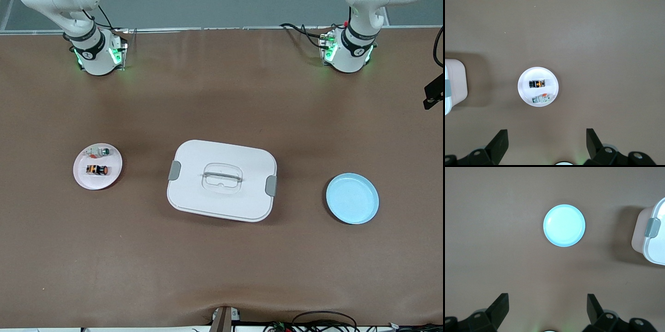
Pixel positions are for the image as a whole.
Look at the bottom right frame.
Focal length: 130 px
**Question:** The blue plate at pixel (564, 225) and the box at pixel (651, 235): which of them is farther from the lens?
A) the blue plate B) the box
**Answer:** A) the blue plate

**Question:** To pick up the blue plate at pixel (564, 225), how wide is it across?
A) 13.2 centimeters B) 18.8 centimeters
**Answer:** B) 18.8 centimeters

